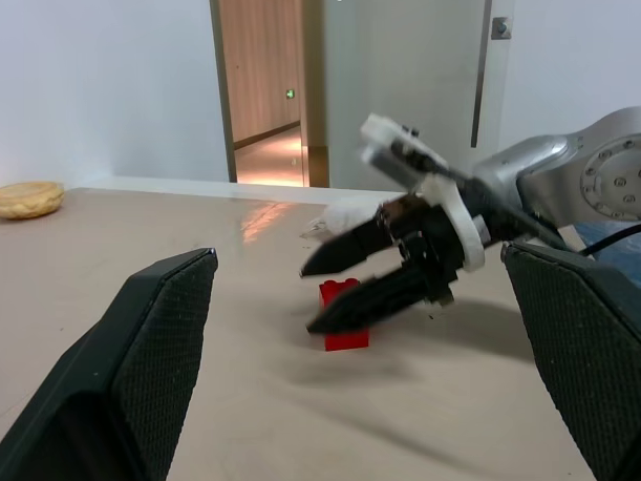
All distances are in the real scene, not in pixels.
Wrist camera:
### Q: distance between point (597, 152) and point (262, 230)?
Looks like 36.6 cm.

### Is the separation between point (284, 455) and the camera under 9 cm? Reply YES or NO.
NO

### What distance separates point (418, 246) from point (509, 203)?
It's about 6.6 cm.

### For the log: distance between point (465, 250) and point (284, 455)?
approx 14.3 cm

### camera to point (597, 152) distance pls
Looks like 23.1 cm.

